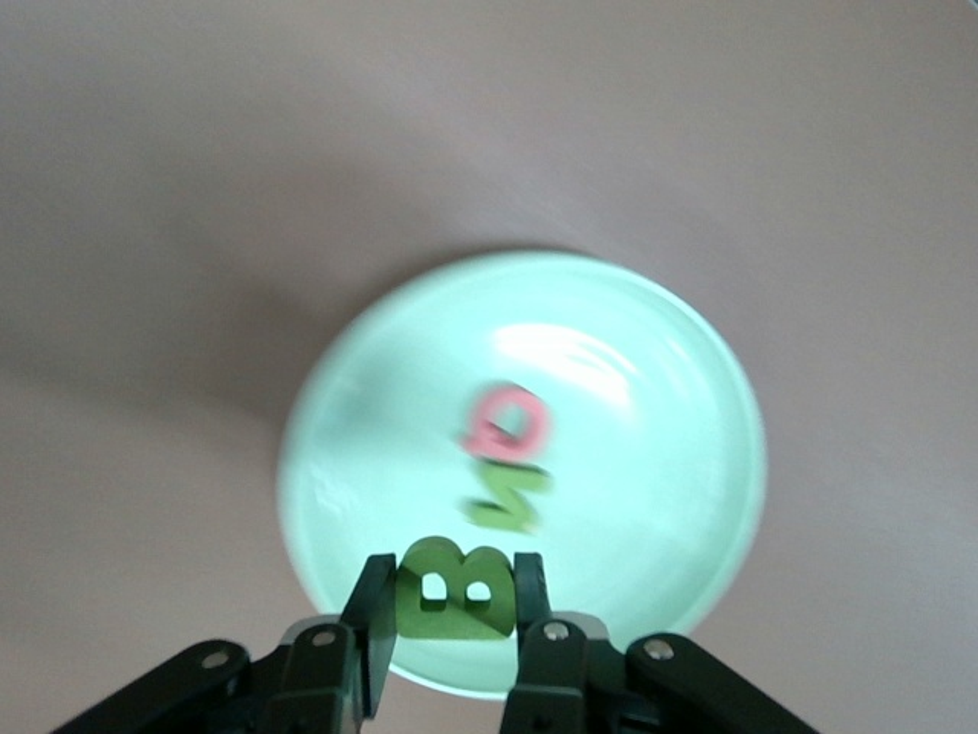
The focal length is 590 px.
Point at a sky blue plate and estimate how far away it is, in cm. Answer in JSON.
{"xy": [644, 519], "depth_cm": 27.0}
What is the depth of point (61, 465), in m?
0.237
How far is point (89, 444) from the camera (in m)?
0.236
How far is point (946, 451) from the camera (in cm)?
29.1
